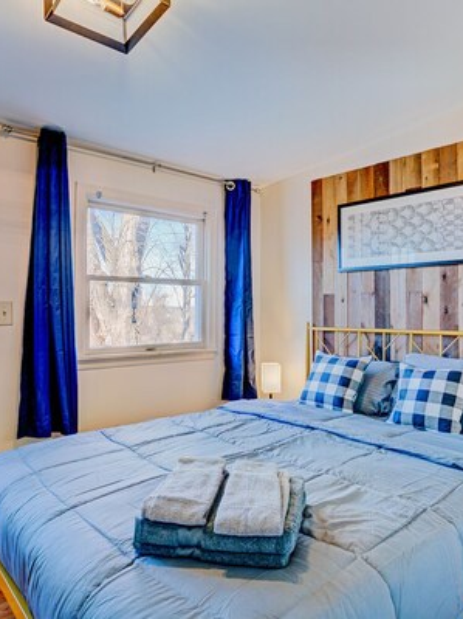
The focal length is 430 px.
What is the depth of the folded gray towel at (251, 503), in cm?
112.6
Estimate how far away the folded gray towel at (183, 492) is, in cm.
114.6
